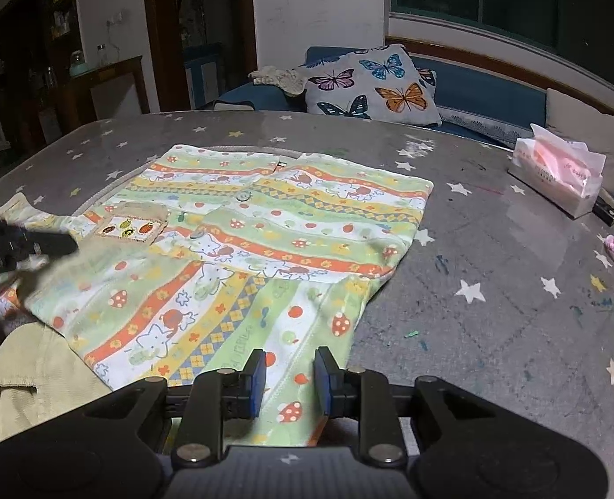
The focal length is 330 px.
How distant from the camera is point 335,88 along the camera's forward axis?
1.380m

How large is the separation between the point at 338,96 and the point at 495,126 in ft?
2.878

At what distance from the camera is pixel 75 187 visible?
1.204 ft

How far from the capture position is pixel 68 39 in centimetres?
193.3

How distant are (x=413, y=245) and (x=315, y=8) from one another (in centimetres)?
192.8

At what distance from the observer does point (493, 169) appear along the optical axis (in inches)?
15.57

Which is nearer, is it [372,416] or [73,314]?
[372,416]

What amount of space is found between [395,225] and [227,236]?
0.139m

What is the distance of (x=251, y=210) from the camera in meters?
0.297

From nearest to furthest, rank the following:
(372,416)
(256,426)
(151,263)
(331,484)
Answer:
(331,484), (372,416), (256,426), (151,263)

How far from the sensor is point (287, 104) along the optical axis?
1.445 m

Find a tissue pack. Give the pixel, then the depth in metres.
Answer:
(557, 174), 0.316 metres

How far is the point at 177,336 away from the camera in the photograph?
177 millimetres

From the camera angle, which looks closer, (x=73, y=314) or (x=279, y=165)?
(x=73, y=314)

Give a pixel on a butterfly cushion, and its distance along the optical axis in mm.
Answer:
(371, 86), 1357 mm

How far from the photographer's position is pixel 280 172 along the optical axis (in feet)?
1.151

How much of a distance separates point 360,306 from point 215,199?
196 millimetres

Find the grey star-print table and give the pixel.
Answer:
[487, 325]

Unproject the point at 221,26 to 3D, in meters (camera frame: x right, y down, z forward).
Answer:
(-0.979, -2.736, 3.196)

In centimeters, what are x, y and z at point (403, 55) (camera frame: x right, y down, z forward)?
(48.8, -97.9, 138.3)
